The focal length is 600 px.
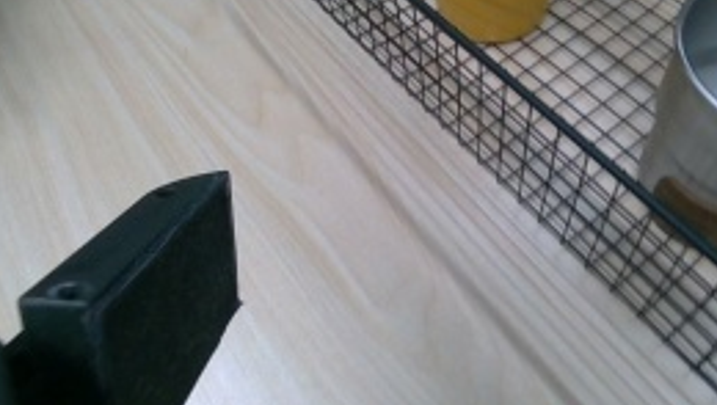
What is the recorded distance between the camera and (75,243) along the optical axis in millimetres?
285

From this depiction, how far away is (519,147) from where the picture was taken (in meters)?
0.272

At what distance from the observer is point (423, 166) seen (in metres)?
0.275

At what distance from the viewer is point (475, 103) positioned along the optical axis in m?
0.288

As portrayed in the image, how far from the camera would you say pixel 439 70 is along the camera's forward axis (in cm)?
29.6

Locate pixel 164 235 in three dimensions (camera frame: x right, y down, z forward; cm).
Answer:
(-2.4, 0.4, 7.7)

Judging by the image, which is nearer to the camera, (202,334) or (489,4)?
(202,334)

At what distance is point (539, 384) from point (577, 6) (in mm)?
198

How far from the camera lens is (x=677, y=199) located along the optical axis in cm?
21.8

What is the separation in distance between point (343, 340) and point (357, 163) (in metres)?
0.082

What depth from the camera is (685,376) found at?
213 millimetres

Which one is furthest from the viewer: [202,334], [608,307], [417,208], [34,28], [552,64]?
[34,28]

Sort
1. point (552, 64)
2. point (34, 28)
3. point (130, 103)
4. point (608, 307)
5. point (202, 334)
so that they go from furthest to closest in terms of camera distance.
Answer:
point (34, 28), point (130, 103), point (552, 64), point (608, 307), point (202, 334)

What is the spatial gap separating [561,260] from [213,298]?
184 millimetres

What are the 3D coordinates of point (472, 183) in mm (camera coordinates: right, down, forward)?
(52, -9, 266)

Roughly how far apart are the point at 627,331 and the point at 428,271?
0.081 meters

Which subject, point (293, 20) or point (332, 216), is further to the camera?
point (293, 20)

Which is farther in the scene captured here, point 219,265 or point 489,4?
point 489,4

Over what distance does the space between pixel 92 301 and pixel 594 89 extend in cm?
26.6

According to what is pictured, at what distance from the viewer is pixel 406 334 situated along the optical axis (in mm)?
239

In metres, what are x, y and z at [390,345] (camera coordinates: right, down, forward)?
(0.013, 0.055, 0.238)

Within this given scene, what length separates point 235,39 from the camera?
0.333 m
